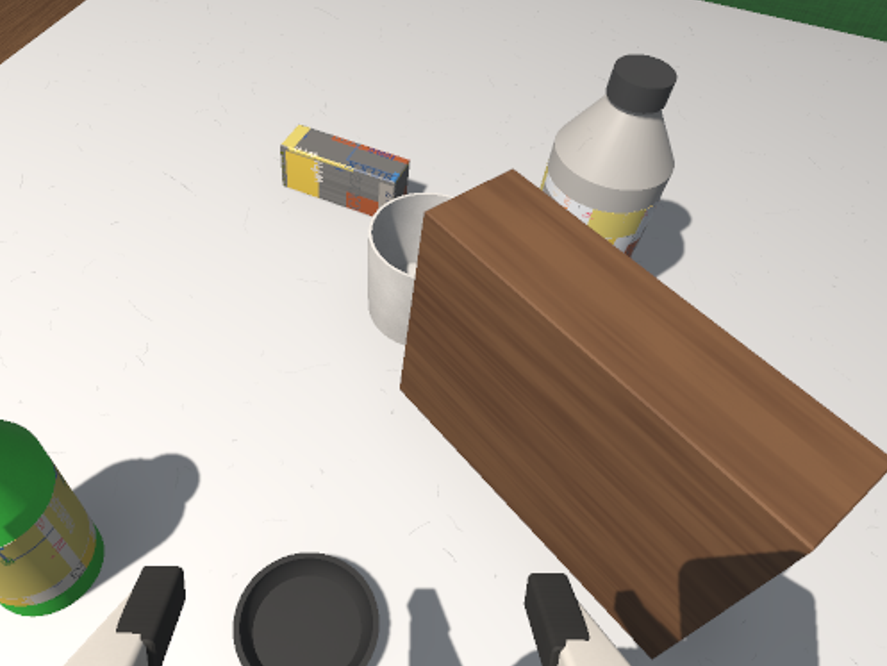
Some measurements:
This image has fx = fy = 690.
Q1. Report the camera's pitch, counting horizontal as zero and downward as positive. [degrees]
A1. 50°

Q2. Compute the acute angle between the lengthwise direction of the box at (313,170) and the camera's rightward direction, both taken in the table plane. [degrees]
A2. 21°

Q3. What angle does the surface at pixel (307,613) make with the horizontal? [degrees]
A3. 0°

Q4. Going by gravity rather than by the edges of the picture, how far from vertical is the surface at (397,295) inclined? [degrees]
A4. 1°

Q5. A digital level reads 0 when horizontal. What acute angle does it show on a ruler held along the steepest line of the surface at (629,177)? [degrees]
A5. 57°

